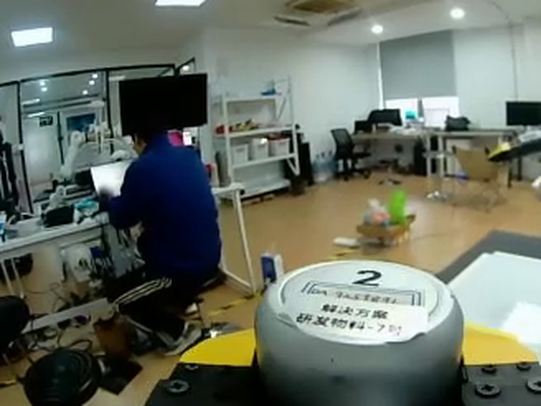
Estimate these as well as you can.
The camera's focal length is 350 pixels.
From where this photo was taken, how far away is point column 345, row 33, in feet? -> 16.8
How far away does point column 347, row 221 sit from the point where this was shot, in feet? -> 11.6
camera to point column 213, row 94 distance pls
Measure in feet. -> 15.8
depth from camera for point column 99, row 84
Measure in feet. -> 16.4
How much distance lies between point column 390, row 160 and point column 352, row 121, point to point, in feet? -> 3.2
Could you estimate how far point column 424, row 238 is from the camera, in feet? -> 9.2
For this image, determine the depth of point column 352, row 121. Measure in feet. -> 19.3
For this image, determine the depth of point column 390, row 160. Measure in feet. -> 18.3
